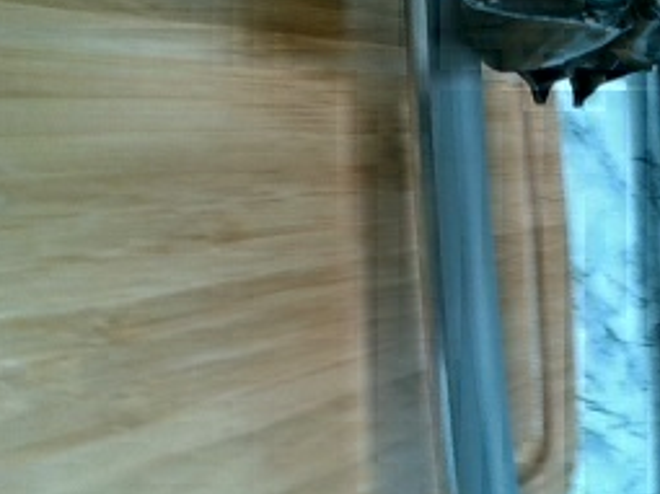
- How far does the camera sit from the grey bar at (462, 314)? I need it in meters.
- Approximately 0.165 m.
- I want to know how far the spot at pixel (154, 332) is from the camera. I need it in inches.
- Approximately 5.8 in.
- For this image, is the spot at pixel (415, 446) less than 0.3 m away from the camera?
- Yes.
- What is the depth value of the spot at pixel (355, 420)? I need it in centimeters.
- Approximately 17.8 cm.
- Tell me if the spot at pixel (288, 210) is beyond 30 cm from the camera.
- No.
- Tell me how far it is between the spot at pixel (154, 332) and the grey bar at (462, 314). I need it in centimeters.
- Approximately 6.1 cm.
